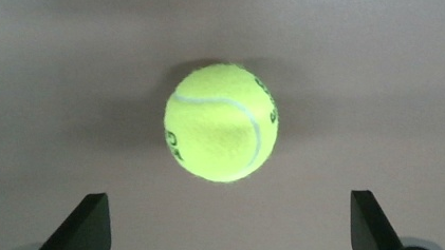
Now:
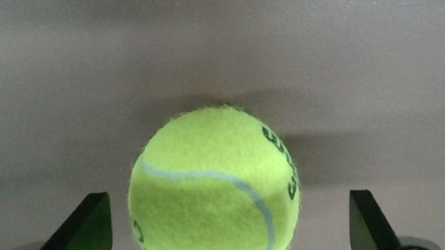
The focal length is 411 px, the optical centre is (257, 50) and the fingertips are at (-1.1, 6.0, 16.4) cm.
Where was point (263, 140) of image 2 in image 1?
[255, 84]
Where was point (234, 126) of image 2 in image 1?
[237, 74]
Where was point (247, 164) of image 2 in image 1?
[245, 96]
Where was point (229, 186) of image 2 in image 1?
[233, 107]
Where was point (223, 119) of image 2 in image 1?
[230, 70]
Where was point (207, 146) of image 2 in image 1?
[220, 84]
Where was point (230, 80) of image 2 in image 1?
[232, 50]
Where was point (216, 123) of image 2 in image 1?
[225, 72]
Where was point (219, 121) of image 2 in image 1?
[227, 71]
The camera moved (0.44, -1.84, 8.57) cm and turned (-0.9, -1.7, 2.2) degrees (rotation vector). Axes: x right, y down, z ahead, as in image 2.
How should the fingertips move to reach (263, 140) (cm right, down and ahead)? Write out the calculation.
In image 1: (255, 84)
Lens distortion: small
With the camera's turn undone = (255, 84) rotated by (0.9, 1.7, -2.2) degrees = (268, 77)
Parallax in y = 77 - 140 = -63 px
Pixels from centre = 77 - 50 = 27 px
Depth = (focal length · move down - pixels from centre · move ahead) / parallax = (411 · (-1.84) - 27 · 8.57) / (-63) = (-756.24 - 231.39) / (-63) = -987.63 / (-63) = 15.7 cm
Right of the camera = (x - centre x) · depth / focal length = (263 - 257) · 15.7 / 411 = 0.2 cm
Down from the camera = (y - centre y) · depth / focal length = (140 - 50) · 15.7 / 411 = 3.4 cm
From the fingertips = (right, down, depth) - fingertips = (0.2, 3.4, 15.7) - (-1.1, 6.0, 16.4) = (1.3, -2.6, -0.7) cm
Between the fingers? no
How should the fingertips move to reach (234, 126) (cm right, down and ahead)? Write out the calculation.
In image 1: (237, 74)
Lens distortion: small
With the camera's turn undone = (237, 74) rotated by (0.9, 1.7, -2.2) degrees = (250, 68)
Parallax in y = 68 - 126 = -58 px
Pixels from centre = 68 - 50 = 18 px
Depth = (focal length · move down - pixels from centre · move ahead) / parallax = (411 · (-1.84) - 18 · 8.57) / (-58) = (-756.24 - 154.26) / (-58) = -910.5 / (-58) = 15.7 cm
Right of the camera = (x - centre x) · depth / focal length = (234 - 257) · 15.7 / 411 = -0.9 cm
Down from the camera = (y - centre y) · depth / focal length = (126 - 50) · 15.7 / 411 = 2.9 cm
From the fingertips = (right, down, depth) - fingertips = (-0.9, 2.9, 15.7) - (-1.1, 6.0, 16.4) = (0.2, -3.1, -0.7) cm
Between the fingers? no
